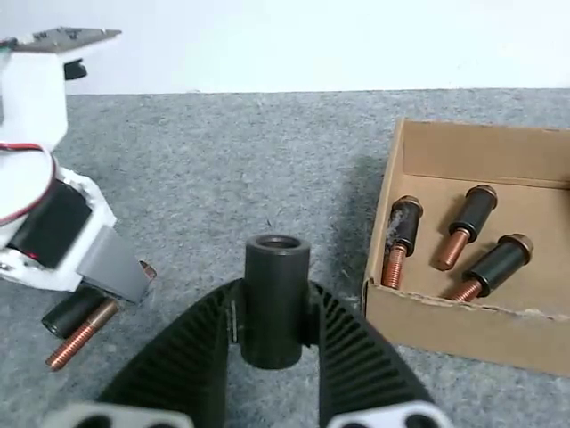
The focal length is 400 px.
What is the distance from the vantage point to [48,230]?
6.44 inches

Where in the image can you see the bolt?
(78, 335)

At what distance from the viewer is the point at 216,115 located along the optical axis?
420 millimetres

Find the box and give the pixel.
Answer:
(463, 325)

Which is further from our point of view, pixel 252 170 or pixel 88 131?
pixel 88 131

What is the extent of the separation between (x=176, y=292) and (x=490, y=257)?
0.19 meters

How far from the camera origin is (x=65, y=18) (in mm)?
425

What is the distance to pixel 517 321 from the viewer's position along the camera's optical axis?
6.82 inches

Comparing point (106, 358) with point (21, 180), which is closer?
point (21, 180)

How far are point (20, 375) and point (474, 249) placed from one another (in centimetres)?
27.3

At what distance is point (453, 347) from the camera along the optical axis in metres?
0.20

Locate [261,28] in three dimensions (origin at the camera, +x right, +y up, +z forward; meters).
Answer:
(-0.034, 0.188, 0.406)

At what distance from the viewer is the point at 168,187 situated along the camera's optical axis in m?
0.33

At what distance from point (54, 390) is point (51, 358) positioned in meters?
0.02

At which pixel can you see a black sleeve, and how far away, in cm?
[277, 262], 10.7 cm

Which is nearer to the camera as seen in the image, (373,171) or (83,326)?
(83,326)

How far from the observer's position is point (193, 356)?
89mm

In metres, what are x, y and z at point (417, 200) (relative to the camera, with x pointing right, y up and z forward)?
(0.082, 0.010, 0.271)

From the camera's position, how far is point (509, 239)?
0.24 metres

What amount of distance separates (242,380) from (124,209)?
17.8 cm
